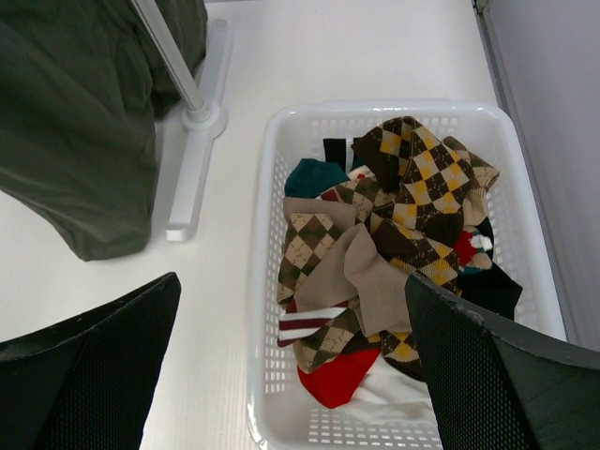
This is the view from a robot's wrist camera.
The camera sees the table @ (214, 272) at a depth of 45.2cm.
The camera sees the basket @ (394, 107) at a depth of 39.7cm.
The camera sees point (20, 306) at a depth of 45.2cm.
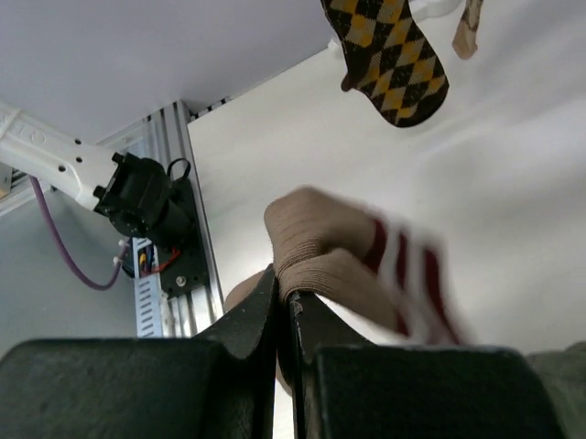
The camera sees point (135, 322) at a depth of 49.2cm.
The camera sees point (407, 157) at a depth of 46.2cm.
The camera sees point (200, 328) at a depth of 45.1cm.
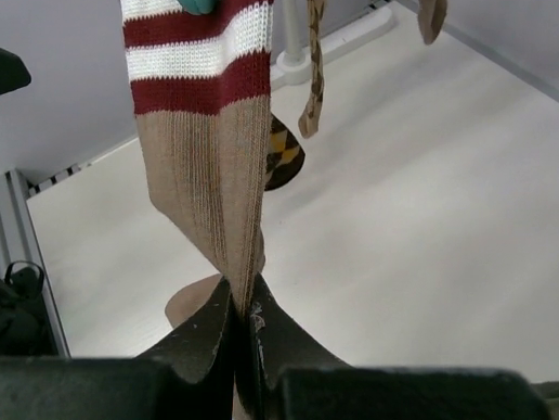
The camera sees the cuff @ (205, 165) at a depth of 12.2cm.
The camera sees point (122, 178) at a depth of 62.6cm.
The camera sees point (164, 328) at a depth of 48.6cm.
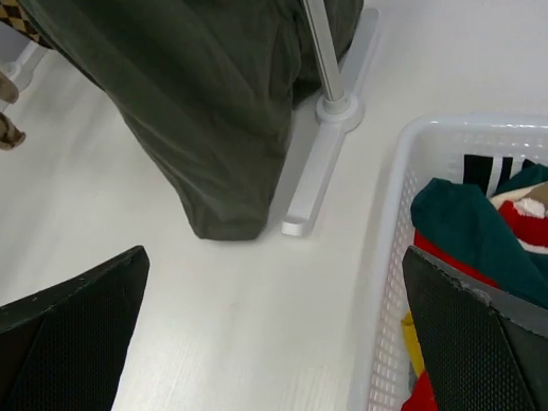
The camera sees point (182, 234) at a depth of 53.9cm.
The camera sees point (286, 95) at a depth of 47.2cm.
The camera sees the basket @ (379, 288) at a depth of 34.1cm.
